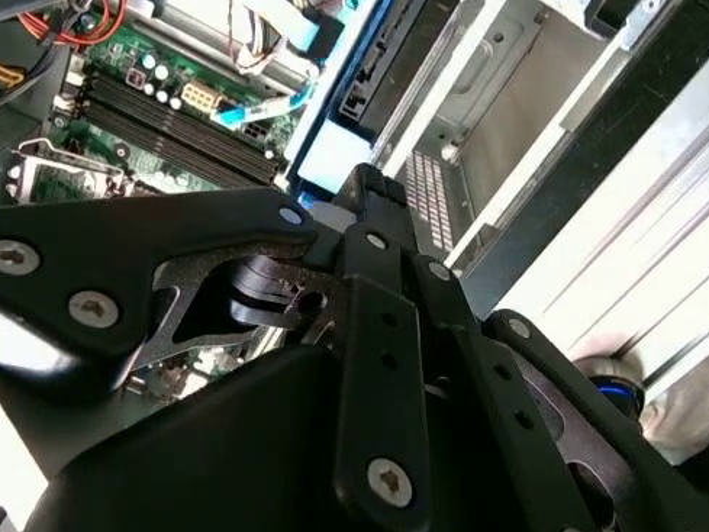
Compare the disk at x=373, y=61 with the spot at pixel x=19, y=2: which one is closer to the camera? disk at x=373, y=61
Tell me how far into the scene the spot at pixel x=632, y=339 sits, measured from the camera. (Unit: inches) 18.3
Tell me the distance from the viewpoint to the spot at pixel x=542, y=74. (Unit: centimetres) 29.5
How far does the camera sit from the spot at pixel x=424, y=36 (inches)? 8.0
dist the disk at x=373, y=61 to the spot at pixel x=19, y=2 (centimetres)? 18.0
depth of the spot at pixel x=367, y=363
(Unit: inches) 3.2
